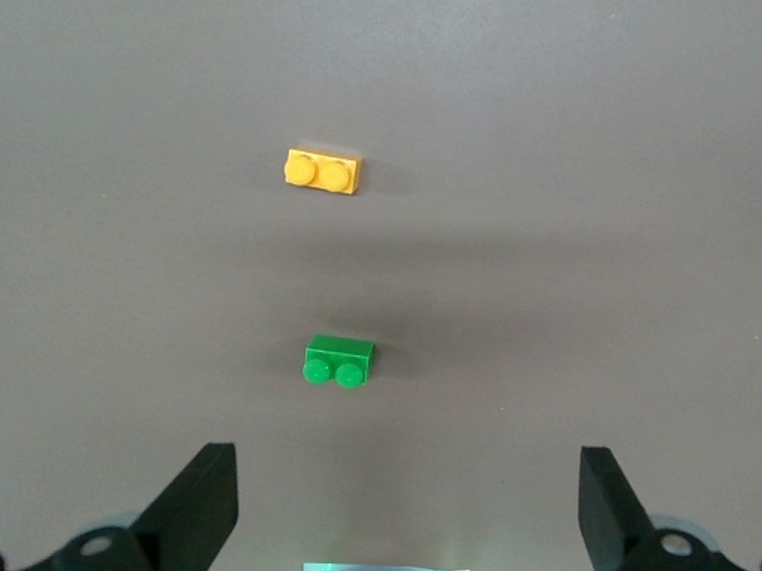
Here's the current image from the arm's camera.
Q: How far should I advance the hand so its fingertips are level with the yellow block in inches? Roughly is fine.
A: 15
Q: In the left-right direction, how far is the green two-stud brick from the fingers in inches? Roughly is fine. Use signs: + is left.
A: 4
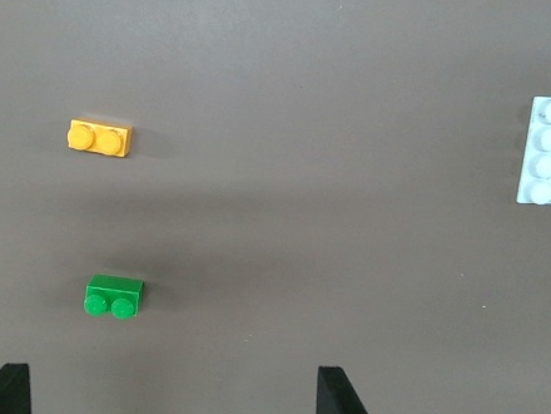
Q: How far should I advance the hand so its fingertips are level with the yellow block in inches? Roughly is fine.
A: 15
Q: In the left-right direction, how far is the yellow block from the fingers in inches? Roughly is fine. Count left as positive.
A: 4
